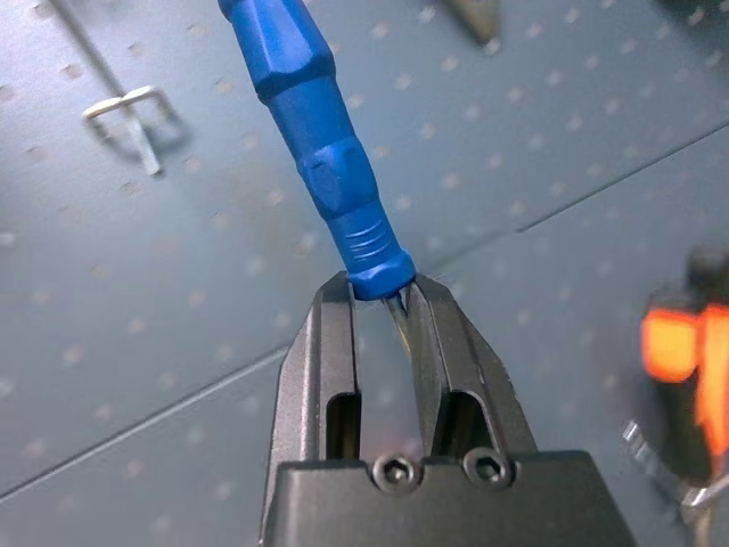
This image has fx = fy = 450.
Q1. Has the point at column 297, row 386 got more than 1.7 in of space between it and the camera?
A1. Yes

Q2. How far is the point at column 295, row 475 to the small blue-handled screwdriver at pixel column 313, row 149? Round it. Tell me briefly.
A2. Somewhere around 3 in.

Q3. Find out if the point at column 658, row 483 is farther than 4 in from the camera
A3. Yes

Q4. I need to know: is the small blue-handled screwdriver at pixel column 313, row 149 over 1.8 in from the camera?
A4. Yes

